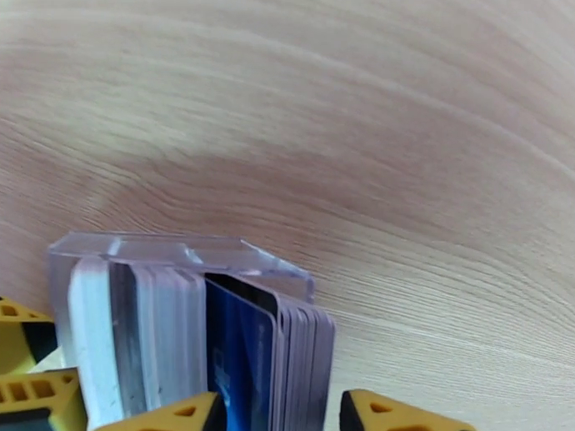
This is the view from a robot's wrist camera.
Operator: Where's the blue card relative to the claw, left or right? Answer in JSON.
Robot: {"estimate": "left"}
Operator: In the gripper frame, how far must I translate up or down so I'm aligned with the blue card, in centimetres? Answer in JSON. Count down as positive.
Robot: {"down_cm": -1.8}
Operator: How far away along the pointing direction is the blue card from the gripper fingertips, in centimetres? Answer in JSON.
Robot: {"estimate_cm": 1.4}
